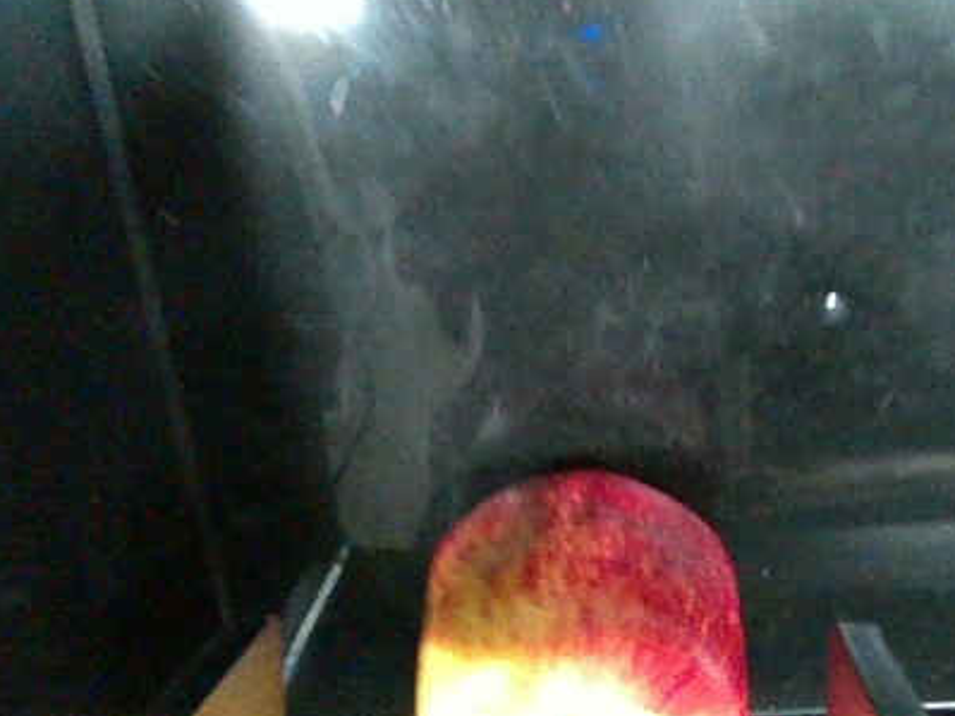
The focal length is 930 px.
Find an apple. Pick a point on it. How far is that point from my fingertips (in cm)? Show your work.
Where the fingertips would meet: pixel (555, 672), depth ≈ 16.4 cm
Apple: pixel (582, 695), depth ≈ 15.3 cm
Forward = object depth - fingertip depth = 15.3 - 16.4 = -1.1 cm
Right of the fingertips ≈ 0.5 cm
Down from the fingertips ≈ 0.0 cm
Straight-line distance = √(forward² + right² + down²) = √((-1.1)² + 0.5² + 0.0²) = 1.2 cm
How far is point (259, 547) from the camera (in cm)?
22.4
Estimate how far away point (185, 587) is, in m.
0.217
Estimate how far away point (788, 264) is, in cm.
19.7
